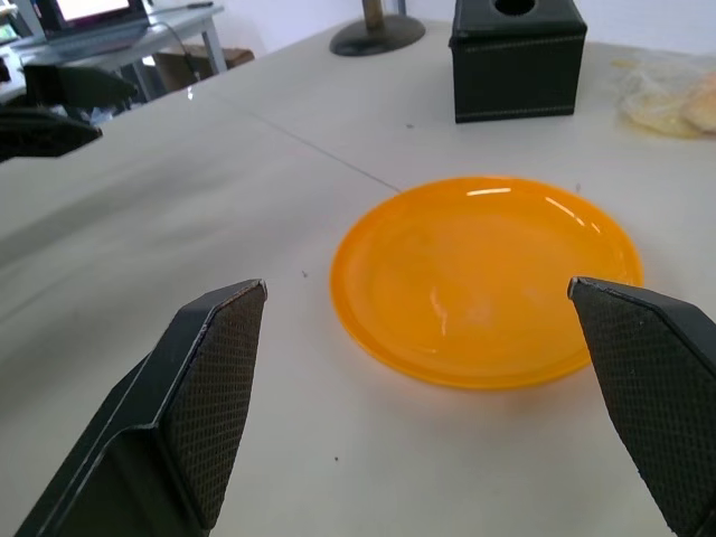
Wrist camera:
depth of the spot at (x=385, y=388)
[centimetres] About 25.1 centimetres from the camera.
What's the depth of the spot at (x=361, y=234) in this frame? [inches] Depth: 13.2 inches.
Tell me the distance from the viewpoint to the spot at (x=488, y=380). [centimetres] 22.4 centimetres.
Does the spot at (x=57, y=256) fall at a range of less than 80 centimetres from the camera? Yes.
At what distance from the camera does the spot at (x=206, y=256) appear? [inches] Its depth is about 14.8 inches.
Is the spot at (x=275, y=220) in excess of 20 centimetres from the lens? Yes.
